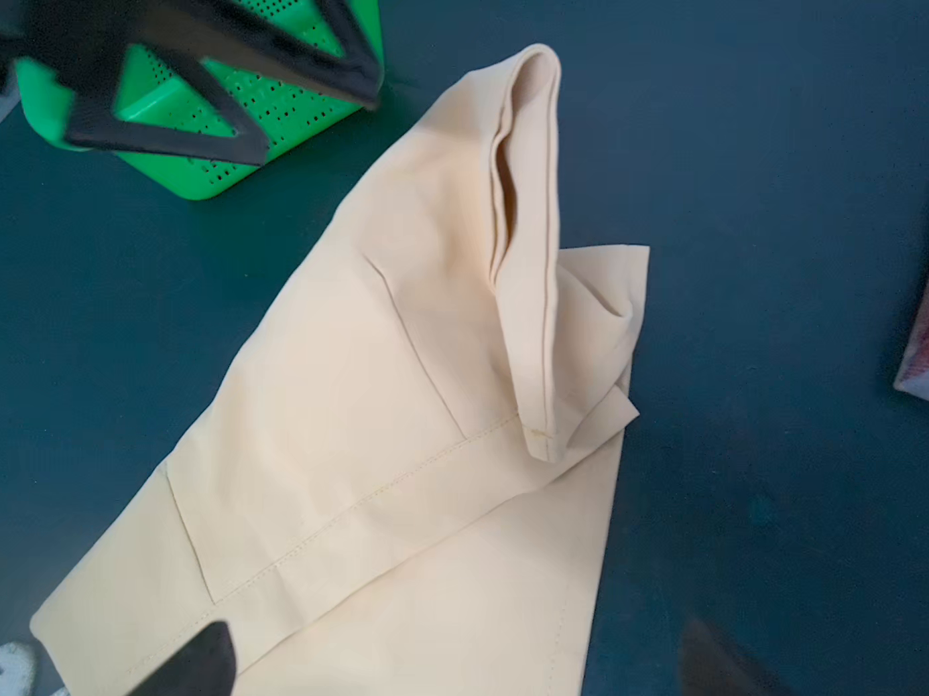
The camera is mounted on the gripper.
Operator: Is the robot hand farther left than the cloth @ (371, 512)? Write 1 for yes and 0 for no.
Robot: 0
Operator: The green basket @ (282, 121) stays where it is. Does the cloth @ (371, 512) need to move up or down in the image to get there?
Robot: up
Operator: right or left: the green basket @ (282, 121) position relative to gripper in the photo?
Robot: left
